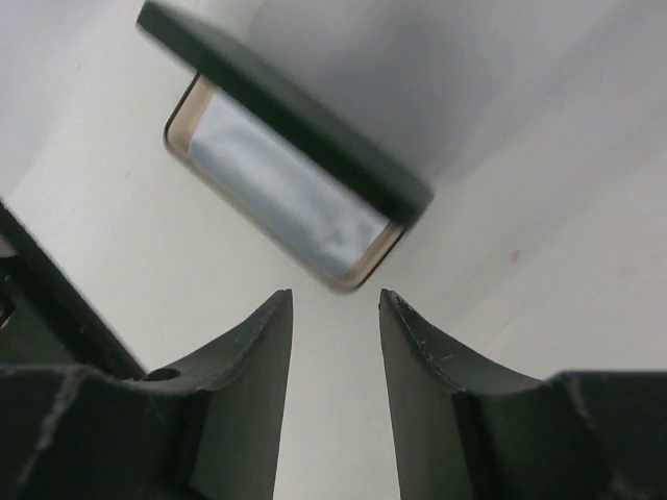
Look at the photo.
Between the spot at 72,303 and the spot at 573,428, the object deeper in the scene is the spot at 72,303.
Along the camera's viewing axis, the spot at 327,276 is twenty-six centimetres out.
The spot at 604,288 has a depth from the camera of twenty-two centimetres.
